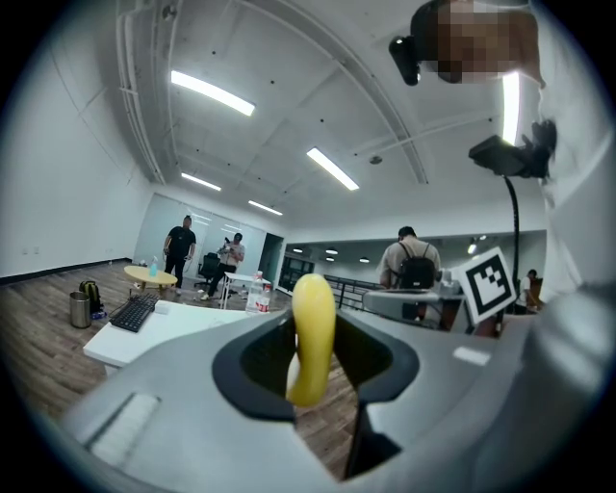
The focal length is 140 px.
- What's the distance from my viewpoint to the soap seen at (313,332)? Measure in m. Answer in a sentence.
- From where the picture was taken, the soap seen at (313,332) is about 0.09 m away.
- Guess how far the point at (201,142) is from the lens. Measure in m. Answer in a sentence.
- From the lens, the point at (201,142) is about 2.94 m away.
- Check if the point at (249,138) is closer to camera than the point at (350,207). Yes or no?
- yes
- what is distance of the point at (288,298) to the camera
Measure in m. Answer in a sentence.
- The camera depth at the point at (288,298) is 4.69 m.
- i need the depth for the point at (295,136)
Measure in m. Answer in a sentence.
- The z-distance from the camera to the point at (295,136) is 2.63 m.
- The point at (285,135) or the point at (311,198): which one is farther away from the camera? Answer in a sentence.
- Of the two, the point at (285,135) and the point at (311,198), the farther is the point at (311,198).
